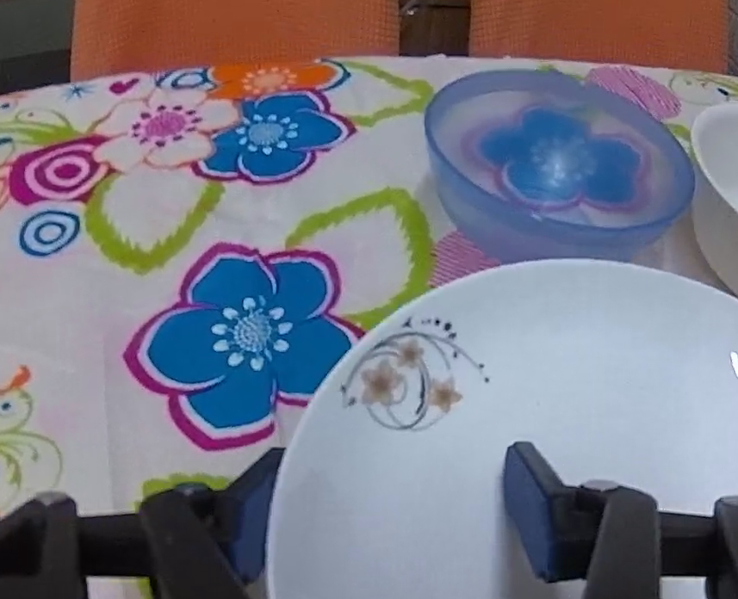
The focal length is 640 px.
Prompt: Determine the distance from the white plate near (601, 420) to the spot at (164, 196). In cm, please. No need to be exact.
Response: 19 centimeters or so.

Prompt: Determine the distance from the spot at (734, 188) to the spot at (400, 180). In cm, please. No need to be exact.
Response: 16 centimeters or so.

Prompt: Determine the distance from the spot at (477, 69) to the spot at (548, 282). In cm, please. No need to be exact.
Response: 21 centimeters or so.

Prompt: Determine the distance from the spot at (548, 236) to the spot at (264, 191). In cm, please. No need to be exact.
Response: 12 centimeters or so.

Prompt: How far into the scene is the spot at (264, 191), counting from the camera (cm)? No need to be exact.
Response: I'd say 26 centimeters.

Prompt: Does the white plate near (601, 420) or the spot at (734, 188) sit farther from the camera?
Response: The spot at (734, 188) is further away.

